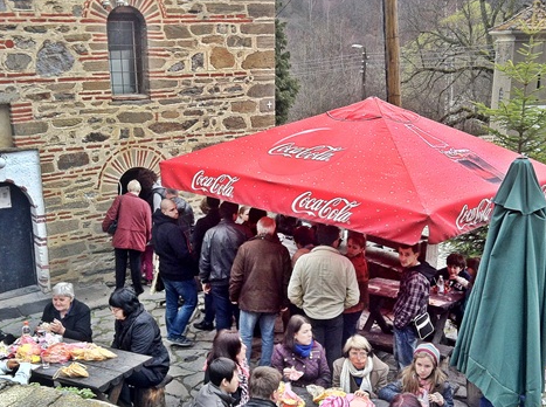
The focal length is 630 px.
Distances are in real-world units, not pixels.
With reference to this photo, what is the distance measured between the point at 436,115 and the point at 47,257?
86.7ft

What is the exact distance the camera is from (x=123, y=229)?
8.70m

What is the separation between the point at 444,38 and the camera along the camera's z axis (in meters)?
28.1

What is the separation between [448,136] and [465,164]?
0.70m

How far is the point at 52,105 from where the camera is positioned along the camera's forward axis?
881cm

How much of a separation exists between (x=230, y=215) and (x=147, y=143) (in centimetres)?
320

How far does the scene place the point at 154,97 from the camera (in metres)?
9.71

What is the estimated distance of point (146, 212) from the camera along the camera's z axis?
881 cm

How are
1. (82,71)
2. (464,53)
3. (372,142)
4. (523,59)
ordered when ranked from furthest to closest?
(464,53), (523,59), (82,71), (372,142)

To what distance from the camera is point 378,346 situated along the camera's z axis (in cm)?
671

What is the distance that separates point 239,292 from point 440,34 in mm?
25086

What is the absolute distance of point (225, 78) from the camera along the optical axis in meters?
10.4

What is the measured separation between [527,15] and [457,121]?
598 centimetres

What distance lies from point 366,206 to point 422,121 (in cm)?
215

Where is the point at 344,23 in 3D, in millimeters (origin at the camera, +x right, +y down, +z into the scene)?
(4433, -11191, 39604)

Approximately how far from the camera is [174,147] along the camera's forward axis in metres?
10.1

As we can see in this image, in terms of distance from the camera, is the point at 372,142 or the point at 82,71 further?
the point at 82,71

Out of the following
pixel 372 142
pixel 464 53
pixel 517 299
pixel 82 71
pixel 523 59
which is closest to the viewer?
pixel 517 299

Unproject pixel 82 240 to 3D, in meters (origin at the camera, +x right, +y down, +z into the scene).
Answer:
(-2.91, 0.56, 9.45)

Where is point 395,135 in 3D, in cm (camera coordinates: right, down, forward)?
(122, -68, 630)

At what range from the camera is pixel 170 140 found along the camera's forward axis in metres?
9.98

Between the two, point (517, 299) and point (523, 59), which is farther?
point (523, 59)

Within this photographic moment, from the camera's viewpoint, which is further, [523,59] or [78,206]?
[523,59]
